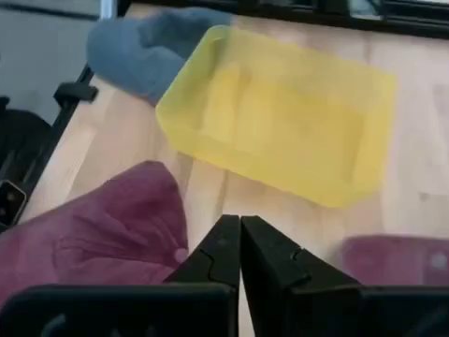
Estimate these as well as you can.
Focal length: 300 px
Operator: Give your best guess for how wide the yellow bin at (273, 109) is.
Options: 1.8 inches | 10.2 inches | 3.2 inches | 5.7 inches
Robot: 10.2 inches
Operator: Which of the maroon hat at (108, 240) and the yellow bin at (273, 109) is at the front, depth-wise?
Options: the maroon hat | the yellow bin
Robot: the maroon hat
